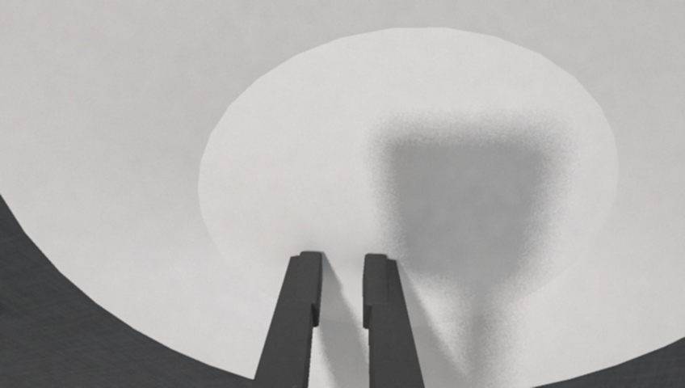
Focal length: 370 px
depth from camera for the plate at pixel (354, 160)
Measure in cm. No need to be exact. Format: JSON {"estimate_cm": 8}
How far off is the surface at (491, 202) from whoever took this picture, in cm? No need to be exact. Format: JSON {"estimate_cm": 9}
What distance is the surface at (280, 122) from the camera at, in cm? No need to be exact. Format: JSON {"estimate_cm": 8}
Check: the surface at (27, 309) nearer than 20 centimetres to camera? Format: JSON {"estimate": true}
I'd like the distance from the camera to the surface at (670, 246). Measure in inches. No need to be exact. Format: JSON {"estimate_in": 4}
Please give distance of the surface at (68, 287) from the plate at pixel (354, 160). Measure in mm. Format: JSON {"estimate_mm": 119}
